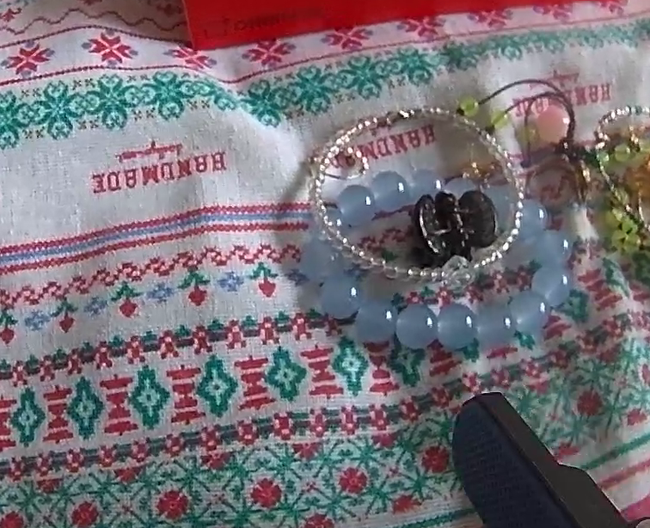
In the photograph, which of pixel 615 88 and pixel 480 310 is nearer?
pixel 480 310

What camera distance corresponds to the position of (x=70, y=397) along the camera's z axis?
16.0 cm

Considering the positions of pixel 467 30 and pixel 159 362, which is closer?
pixel 159 362

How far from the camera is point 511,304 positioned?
6.95 inches

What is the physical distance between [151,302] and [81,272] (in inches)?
0.95

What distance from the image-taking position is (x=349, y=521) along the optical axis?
0.146 m

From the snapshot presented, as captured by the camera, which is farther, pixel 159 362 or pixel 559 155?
pixel 559 155

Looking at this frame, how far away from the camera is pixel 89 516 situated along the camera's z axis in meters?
0.143

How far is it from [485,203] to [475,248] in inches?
0.54

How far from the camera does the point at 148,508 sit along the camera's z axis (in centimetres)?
14.4

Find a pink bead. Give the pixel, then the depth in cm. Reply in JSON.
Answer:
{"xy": [550, 121], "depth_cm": 19.9}

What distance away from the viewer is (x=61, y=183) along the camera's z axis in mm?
180

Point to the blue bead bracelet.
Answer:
[445, 310]

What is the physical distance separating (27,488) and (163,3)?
0.174 metres

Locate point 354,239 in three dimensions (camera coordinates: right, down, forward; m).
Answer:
(0.009, -0.007, 0.183)

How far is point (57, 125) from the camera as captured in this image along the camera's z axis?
0.589 ft

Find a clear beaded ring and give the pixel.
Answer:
(330, 179)

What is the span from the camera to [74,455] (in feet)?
0.497

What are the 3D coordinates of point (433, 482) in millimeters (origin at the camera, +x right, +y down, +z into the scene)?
(29, 55, 153)

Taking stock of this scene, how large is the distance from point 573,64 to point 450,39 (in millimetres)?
46
